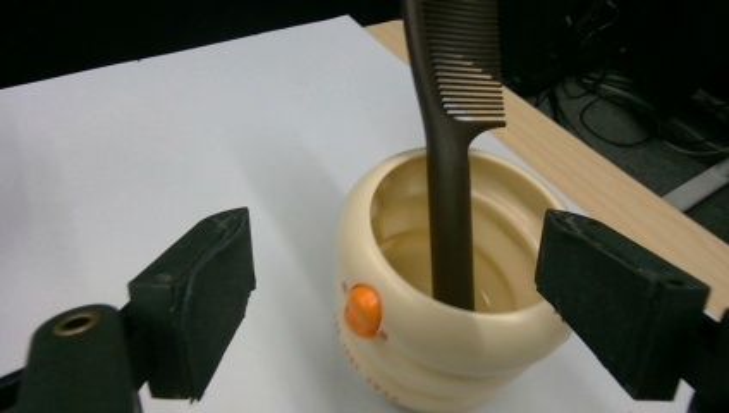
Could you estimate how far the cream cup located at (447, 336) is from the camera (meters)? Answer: 0.121 m from the camera.
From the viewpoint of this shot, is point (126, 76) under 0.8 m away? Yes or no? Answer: yes
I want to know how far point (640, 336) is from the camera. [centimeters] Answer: The depth is 6.5 cm.
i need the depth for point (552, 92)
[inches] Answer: Its depth is about 61.2 in.
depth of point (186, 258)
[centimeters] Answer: The depth is 6.9 cm.
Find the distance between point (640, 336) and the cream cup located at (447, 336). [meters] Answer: About 0.063 m, straight-line.
